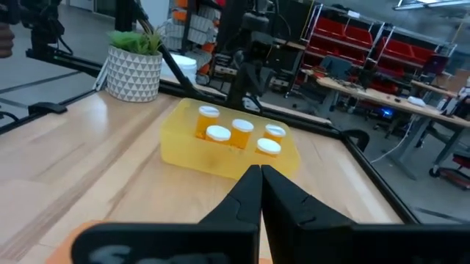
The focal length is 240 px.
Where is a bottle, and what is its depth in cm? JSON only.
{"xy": [209, 113], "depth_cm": 50.5}
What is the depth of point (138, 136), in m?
0.479
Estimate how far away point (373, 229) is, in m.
0.034
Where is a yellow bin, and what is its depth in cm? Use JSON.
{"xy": [201, 155], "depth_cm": 40.8}
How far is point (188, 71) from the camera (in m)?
2.261
